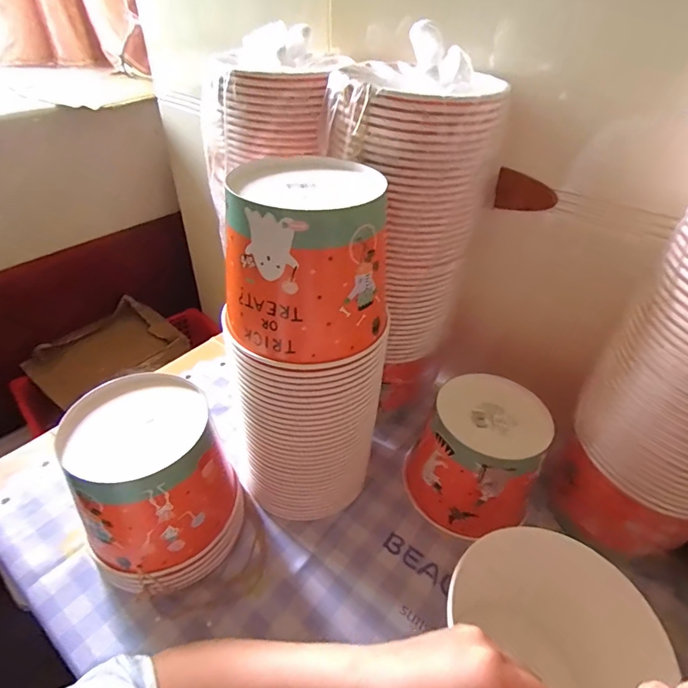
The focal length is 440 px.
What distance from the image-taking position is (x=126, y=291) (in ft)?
3.621

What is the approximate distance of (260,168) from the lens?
0.390 metres

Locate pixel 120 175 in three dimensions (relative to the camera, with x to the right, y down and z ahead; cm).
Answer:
(-54.4, -41.0, 106.9)

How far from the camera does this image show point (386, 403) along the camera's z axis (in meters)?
0.624

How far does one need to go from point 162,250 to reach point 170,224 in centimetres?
7.1

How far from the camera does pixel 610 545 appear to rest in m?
0.509

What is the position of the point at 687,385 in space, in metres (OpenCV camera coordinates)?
(0.282, 0.034, 0.361)

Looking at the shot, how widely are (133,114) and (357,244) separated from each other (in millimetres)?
848

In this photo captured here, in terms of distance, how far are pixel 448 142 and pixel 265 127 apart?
207 mm

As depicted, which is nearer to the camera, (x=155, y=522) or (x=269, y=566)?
(x=155, y=522)

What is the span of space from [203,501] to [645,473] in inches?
16.81

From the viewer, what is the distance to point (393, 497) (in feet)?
1.836

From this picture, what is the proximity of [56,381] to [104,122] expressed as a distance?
57.9 cm

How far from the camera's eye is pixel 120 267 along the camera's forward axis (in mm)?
1035

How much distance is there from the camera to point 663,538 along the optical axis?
452 millimetres

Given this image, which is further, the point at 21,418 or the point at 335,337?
the point at 21,418

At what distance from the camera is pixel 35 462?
1.842 feet

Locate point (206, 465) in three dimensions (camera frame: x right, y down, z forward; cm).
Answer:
(-13.0, 11.5, 41.7)

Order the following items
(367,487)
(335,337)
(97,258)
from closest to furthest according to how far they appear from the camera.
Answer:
1. (335,337)
2. (367,487)
3. (97,258)

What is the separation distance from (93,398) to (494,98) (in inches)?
18.32

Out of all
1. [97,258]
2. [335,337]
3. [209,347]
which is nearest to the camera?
[335,337]

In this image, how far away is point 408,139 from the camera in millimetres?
404

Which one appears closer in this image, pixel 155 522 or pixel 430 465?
pixel 155 522
